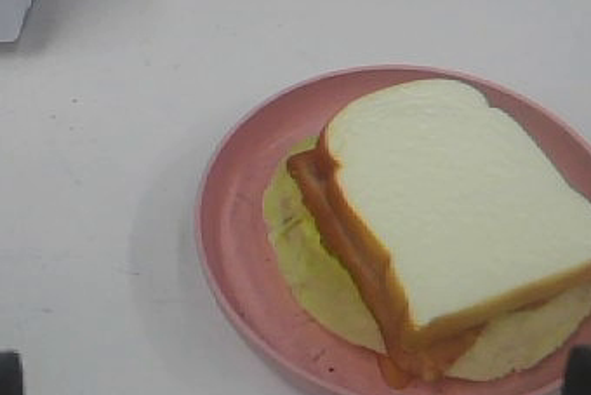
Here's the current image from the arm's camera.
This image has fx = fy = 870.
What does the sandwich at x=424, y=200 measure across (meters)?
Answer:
about 0.145 meters
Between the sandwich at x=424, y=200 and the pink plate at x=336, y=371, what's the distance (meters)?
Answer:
about 0.086 meters
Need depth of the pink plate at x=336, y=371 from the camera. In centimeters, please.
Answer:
about 38.9 centimeters
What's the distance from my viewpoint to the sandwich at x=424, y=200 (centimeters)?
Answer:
about 39.4 centimeters
